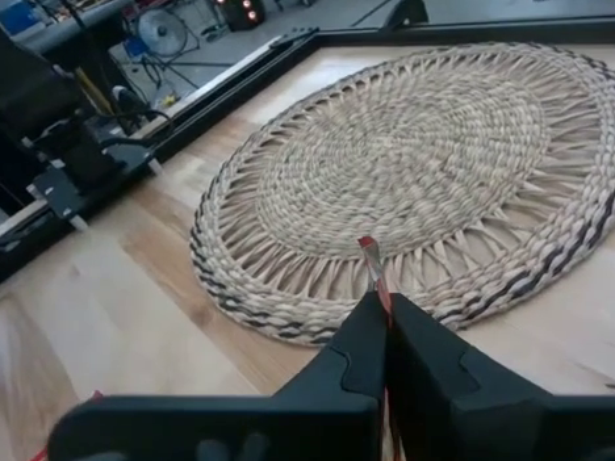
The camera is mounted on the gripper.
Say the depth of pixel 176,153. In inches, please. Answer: 21.2 in
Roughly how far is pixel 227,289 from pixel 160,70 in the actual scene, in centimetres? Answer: 405.7 cm
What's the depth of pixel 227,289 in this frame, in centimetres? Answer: 30.5 cm
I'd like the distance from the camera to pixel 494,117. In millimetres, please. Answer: 326 mm
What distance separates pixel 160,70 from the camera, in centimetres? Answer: 388.5 cm
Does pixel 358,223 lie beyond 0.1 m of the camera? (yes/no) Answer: yes
